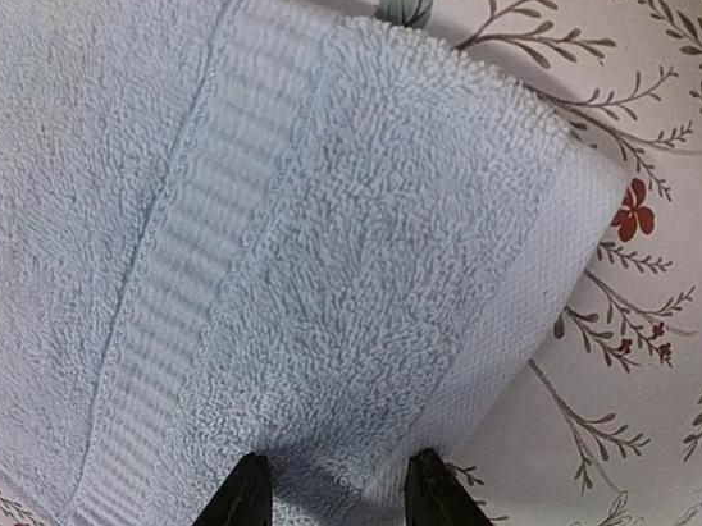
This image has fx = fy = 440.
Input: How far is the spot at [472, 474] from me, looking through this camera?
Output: 100 millimetres
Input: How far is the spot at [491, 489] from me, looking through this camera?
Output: 100 millimetres
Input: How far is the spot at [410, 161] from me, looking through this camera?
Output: 80 millimetres
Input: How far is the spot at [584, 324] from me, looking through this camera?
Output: 91 millimetres
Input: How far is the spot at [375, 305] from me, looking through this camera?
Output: 87 millimetres
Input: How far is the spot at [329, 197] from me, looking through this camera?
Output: 83 millimetres
